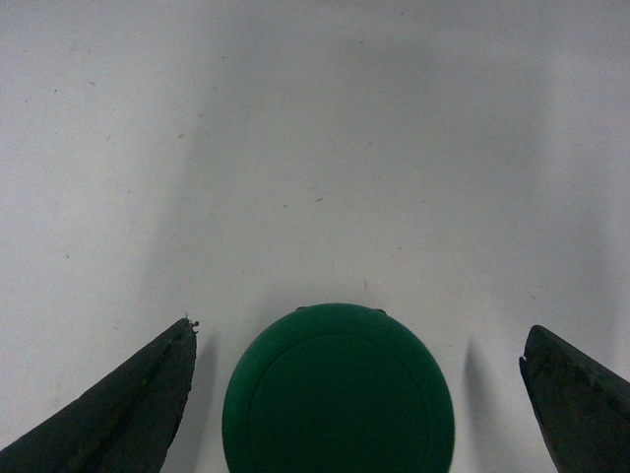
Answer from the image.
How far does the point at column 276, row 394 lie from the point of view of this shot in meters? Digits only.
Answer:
0.077
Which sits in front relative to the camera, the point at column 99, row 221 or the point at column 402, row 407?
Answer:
point at column 402, row 407
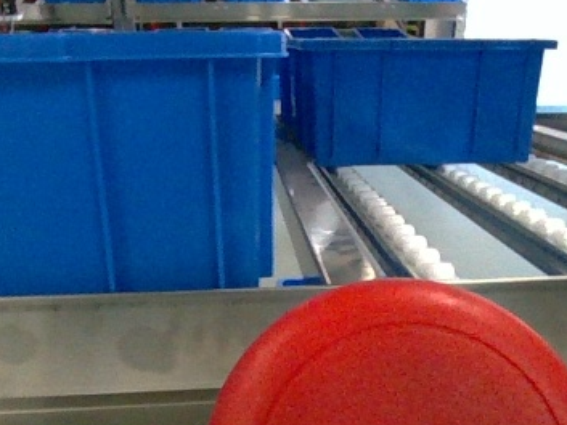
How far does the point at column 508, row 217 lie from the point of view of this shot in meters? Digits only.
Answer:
0.721
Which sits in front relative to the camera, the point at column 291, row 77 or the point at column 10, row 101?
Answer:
point at column 10, row 101
